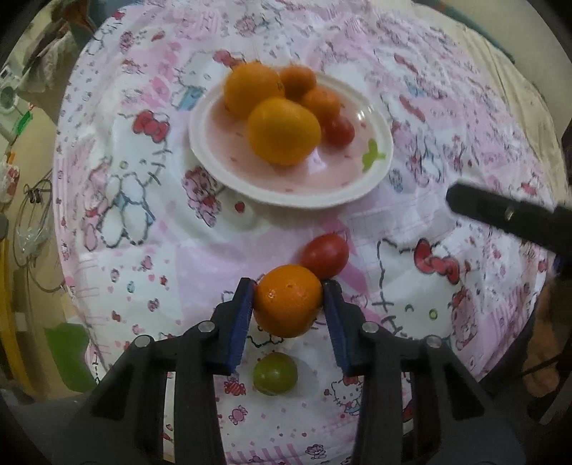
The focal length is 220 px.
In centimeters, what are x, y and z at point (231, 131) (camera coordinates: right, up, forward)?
(-5.4, 9.5, 19.5)

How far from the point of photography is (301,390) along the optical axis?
127 mm

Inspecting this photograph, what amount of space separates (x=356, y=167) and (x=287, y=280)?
0.441 feet

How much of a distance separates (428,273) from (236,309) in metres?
0.169

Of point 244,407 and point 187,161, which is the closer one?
point 244,407

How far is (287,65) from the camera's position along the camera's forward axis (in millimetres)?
233

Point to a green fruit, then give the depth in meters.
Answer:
(275,372), 0.117 meters

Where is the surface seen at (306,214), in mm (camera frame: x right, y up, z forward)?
(15, 12, 179)

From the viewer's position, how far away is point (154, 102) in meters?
0.178

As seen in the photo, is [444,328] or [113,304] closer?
[113,304]

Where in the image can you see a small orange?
[287,308]

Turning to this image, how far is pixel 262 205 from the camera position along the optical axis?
176 mm

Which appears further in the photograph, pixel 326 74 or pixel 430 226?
pixel 326 74

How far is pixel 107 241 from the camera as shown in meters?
0.133

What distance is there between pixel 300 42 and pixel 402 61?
0.193 meters

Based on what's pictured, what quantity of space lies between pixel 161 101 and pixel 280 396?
0.299 meters

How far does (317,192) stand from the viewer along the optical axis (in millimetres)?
173

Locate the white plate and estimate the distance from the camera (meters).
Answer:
(296, 195), 0.164 meters

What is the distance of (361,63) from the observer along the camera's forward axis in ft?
0.843

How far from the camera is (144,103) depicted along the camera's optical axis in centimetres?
16.9

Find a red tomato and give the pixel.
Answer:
(325, 255)
